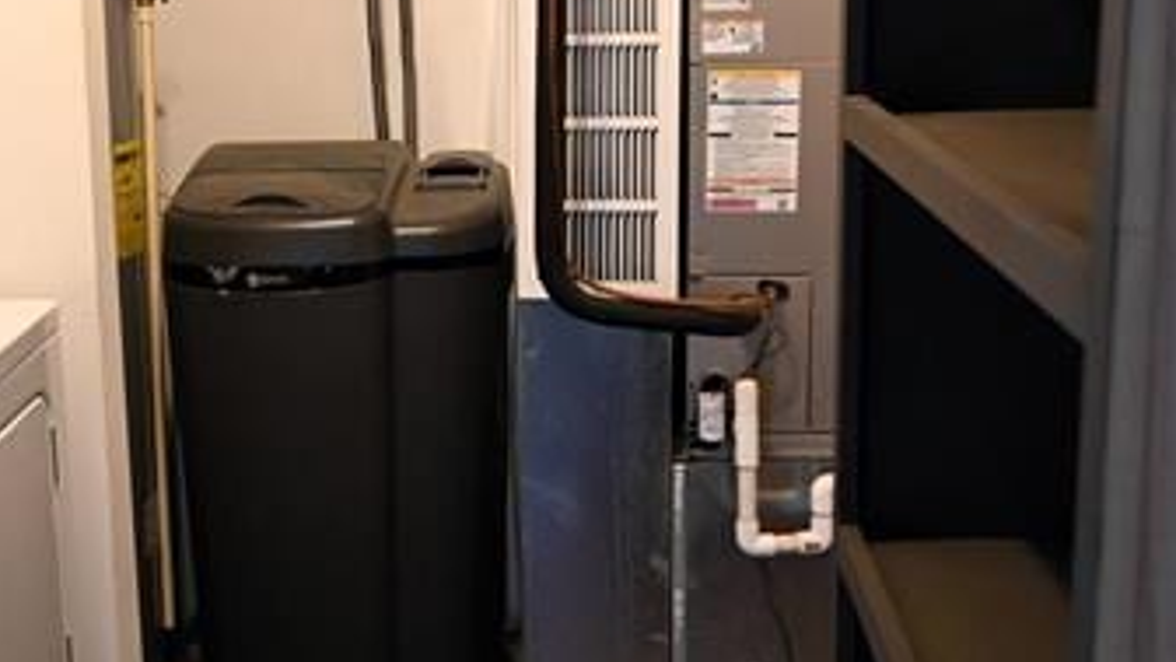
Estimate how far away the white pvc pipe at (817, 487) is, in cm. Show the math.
Edges: (754, 377), (759, 560)
Real span ~ 27.1 cm
Apparent span = sqrt((759 - 754)**2 + (560 - 377)**2) = 183 px
Focal length ~ 1800 px
Distance = focal length * real span / apparent span = 1800 * 27.1 / 183 = 266.6 cm
